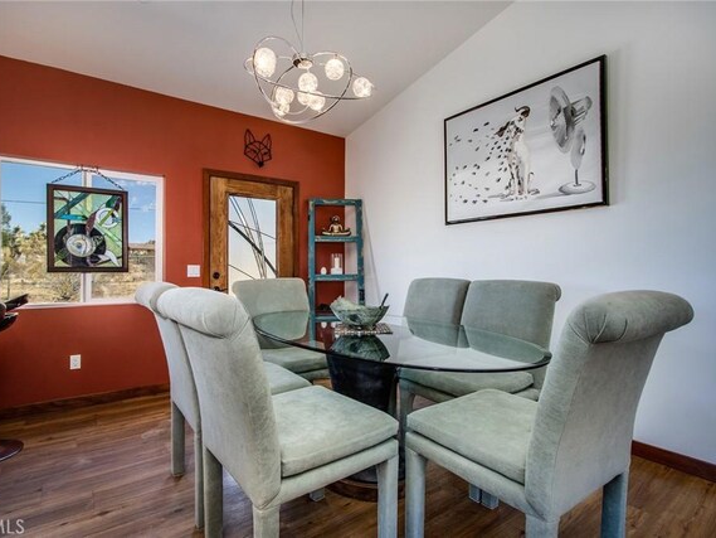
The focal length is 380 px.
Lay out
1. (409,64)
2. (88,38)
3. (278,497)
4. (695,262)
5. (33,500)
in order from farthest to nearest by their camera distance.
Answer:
1. (409,64)
2. (88,38)
3. (695,262)
4. (33,500)
5. (278,497)

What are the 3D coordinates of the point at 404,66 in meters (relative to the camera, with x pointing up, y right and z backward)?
(1.85, 0.42, -3.46)

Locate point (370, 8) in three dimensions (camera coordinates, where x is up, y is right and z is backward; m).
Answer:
(1.86, 0.08, -2.70)

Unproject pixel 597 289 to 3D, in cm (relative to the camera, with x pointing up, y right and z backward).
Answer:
(-13, 154, -251)

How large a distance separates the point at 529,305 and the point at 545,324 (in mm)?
139

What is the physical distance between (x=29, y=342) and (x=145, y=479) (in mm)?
1673

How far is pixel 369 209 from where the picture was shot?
435cm

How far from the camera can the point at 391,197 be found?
4056 millimetres

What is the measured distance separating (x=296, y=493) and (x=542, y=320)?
1.64 meters

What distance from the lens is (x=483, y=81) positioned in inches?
124

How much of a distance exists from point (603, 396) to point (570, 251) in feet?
5.81

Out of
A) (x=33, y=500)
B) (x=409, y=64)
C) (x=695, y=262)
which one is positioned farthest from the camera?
(x=409, y=64)

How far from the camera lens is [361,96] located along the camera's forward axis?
2.27 metres

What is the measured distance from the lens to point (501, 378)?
6.73 feet

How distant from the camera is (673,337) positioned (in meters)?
2.22

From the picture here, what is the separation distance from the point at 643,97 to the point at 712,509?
2.18m

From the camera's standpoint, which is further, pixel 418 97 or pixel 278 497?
pixel 418 97

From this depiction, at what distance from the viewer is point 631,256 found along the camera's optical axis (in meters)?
2.35

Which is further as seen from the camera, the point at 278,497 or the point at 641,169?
the point at 641,169

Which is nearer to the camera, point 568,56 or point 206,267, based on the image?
point 568,56

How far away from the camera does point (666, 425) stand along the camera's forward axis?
88.5 inches

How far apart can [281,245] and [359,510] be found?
2856mm

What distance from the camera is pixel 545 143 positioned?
107 inches
